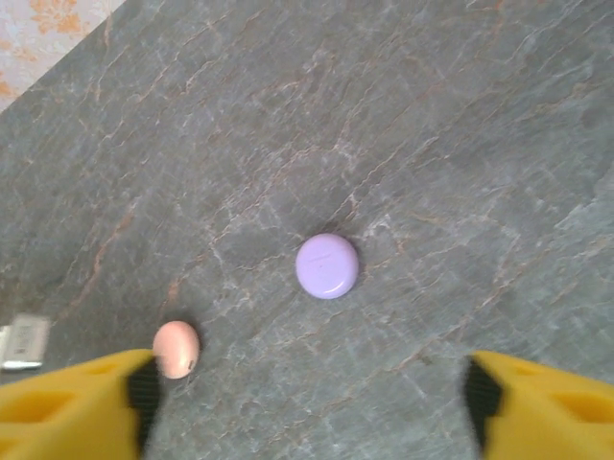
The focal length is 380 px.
I'm trying to tell which is farther from the camera, the table located at (460, 145) or the point at (244, 328). Reply in plain English.

Comparing the table located at (460, 145) with the point at (244, 328), the object at greater depth is the point at (244, 328).

Give the 3D distance separating the point at (292, 274) and the table located at (460, 145). In cm, please. Round it. Reply in plain English.

The distance of the point at (292, 274) from the table located at (460, 145) is about 16 centimeters.

Camera-to-point at (173, 162) range in cm? Round it. Reply in plain English.

The point at (173, 162) is at a depth of 38 centimeters.

In this picture, how far from the camera is the point at (92, 156) in cm? Round it. Reply in plain English.

The photo places the point at (92, 156) at a depth of 43 centimeters.

What depth does the camera see the point at (39, 75) at in cm? Round it. Reply in plain English.

The distance between the lens and the point at (39, 75) is 49 centimeters.

Give me the range from the camera to the point at (406, 312). In cm, please. Round it. Reply in plain English.

The scene depth at the point at (406, 312) is 27 centimeters.

What distance is there between the point at (244, 328) and the point at (173, 162) in cm? Round it. Reply in plain English.

The distance separating the point at (244, 328) and the point at (173, 162) is roughly 18 centimeters.

